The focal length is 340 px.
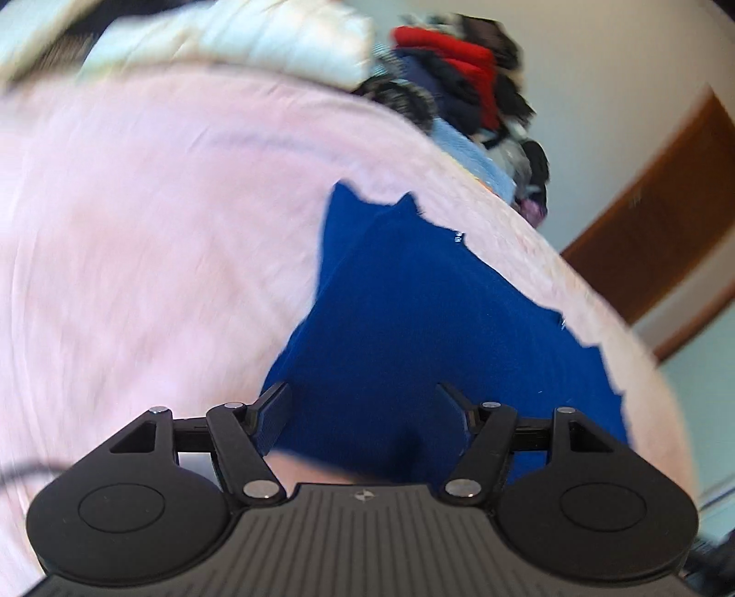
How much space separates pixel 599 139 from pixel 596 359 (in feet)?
6.72

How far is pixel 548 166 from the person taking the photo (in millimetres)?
1875

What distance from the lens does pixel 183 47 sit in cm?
33.4

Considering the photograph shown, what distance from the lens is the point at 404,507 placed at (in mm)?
54

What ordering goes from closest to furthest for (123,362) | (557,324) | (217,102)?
(123,362), (217,102), (557,324)

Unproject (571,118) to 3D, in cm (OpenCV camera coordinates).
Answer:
(130.5, -116.2, 164.3)

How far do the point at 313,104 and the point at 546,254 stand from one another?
0.49 metres

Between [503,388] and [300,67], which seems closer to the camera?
[503,388]

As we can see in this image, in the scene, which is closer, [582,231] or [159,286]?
[159,286]

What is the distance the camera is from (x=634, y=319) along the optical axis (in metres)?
2.05

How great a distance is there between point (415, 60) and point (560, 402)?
5.300 feet

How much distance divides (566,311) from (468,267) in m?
0.26

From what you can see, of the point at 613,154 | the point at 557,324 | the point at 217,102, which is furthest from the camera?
the point at 613,154

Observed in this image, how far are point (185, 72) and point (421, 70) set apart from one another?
132.1 centimetres

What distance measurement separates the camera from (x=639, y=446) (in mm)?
387

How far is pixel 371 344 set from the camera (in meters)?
0.21

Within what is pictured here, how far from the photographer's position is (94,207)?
6.16 inches

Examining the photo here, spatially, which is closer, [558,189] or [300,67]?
[300,67]

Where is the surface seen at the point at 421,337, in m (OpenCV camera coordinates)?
(0.039, 0.024, 0.232)

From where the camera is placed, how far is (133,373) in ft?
0.42

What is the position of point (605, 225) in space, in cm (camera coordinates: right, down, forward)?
(163.0, -52.3, 185.9)

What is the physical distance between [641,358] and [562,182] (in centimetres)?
167.7

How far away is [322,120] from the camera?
39.0 centimetres
